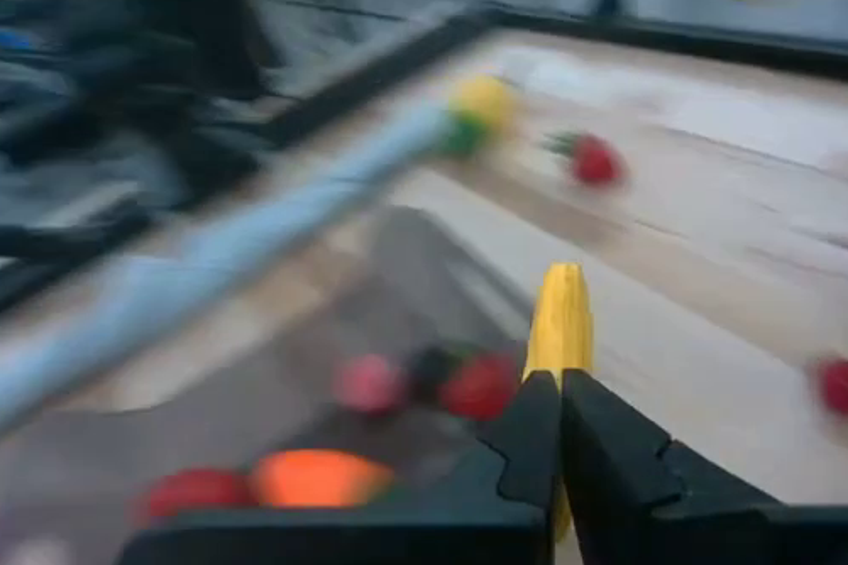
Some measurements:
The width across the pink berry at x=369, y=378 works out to 3.2 centimetres.
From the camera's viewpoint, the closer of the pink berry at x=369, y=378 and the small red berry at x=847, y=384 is the small red berry.
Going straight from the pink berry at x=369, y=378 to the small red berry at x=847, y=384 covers 20.5 centimetres.
